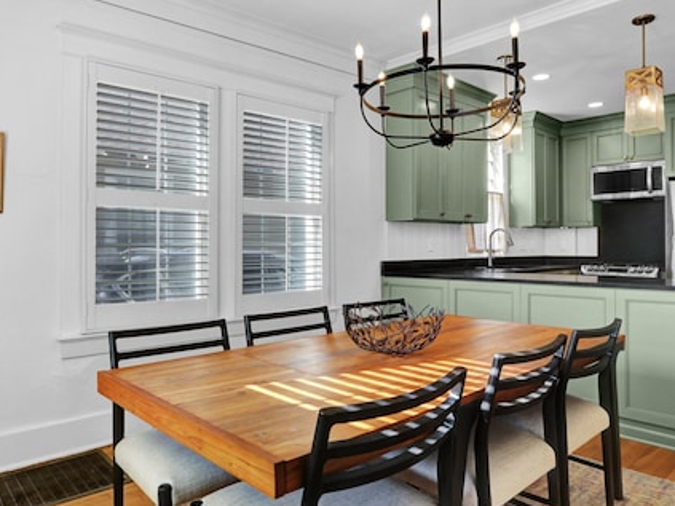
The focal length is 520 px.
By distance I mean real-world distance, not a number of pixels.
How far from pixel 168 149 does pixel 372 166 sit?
6.09 ft

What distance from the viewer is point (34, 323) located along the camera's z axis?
266 centimetres

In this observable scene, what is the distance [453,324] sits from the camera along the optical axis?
2841 millimetres

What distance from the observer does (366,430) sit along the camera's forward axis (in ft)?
4.32

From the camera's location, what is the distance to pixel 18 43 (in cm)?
257

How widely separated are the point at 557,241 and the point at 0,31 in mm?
6051

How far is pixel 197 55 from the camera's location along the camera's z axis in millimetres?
3256

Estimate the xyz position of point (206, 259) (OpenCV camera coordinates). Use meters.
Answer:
(-0.85, 0.04, 3.35)

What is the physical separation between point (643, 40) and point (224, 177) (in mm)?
2892

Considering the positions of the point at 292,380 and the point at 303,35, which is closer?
the point at 292,380

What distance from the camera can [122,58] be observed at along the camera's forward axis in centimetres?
294

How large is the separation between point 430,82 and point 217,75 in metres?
1.90

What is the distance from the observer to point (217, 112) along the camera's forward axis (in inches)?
133

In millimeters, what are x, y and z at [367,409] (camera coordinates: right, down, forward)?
(64, 343, 1164)

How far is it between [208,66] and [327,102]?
1065 millimetres

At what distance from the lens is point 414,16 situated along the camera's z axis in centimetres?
357

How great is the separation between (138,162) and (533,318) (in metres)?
2.78

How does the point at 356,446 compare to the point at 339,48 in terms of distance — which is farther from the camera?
the point at 339,48

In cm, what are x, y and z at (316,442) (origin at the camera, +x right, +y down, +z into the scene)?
(-5, 40, 110)

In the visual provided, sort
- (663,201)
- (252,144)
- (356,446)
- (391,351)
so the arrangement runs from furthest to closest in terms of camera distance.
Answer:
1. (663,201)
2. (252,144)
3. (391,351)
4. (356,446)

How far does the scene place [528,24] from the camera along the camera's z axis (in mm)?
3553

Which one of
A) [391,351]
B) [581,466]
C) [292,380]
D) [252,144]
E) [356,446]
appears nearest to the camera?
[356,446]

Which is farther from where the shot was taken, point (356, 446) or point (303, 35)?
point (303, 35)
